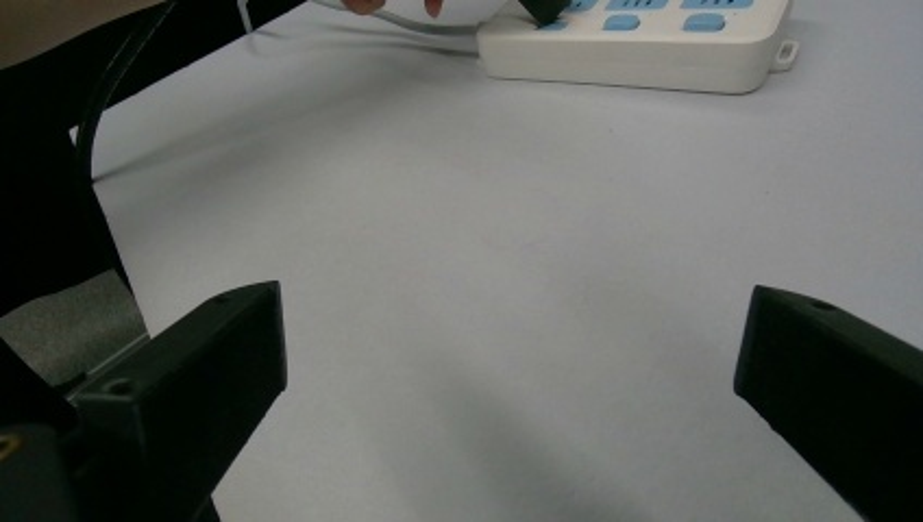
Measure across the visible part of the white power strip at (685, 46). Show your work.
Real span ≈ 17.2 cm
Edges: (480, 46), (797, 46)
Span in pixels = 797 − 480 = 317 px
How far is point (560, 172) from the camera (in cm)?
23.7
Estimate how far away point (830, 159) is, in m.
0.194
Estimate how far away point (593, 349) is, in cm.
17.2
